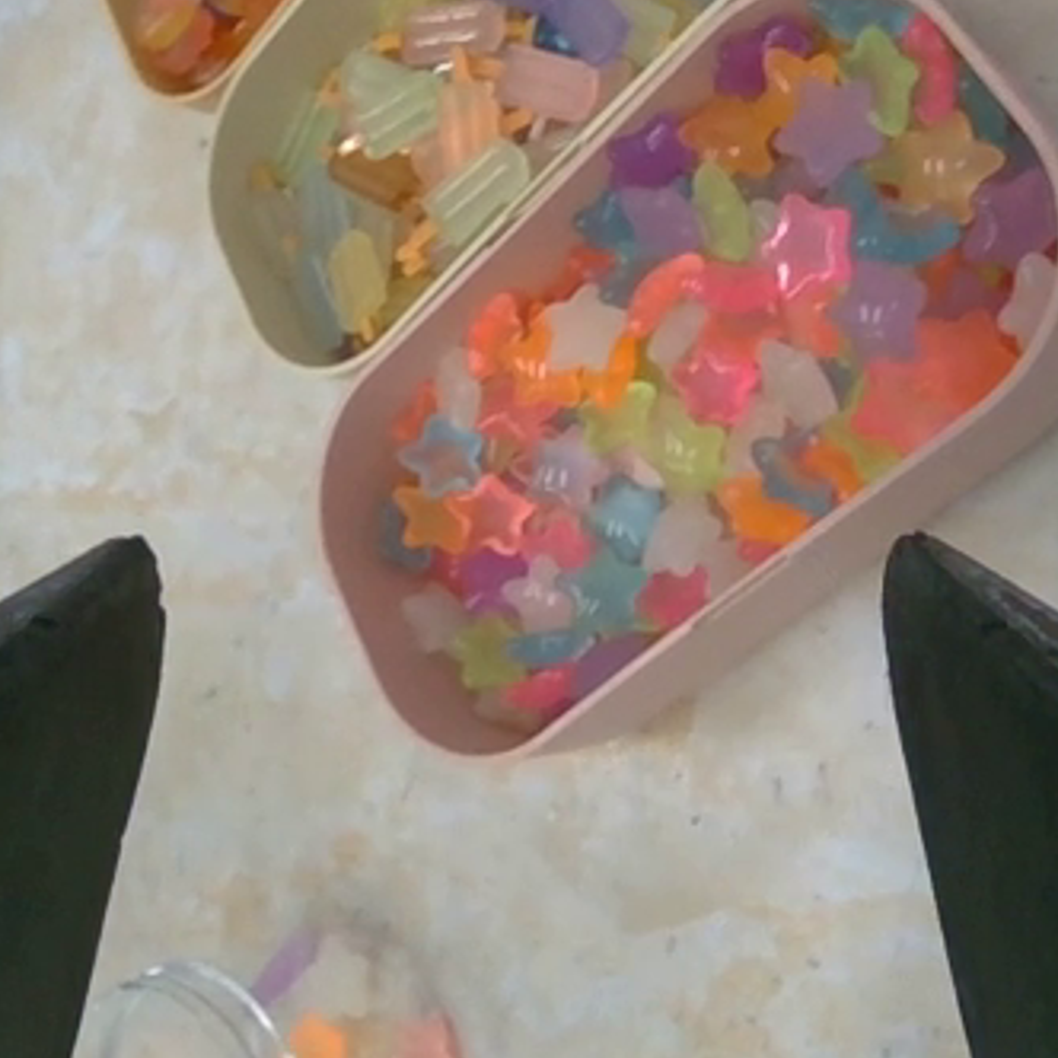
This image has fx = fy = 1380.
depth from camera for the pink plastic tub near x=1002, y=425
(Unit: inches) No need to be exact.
10 in
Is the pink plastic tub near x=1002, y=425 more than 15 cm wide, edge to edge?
No
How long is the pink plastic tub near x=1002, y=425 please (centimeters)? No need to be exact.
19 cm
